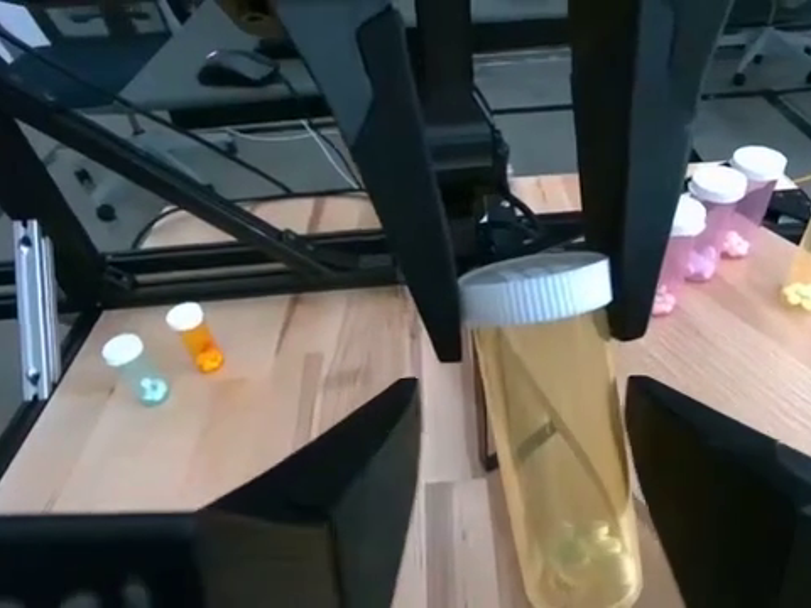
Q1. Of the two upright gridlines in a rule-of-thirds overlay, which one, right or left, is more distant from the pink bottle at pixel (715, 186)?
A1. left

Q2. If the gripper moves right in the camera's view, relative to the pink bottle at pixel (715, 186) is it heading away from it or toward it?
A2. toward it

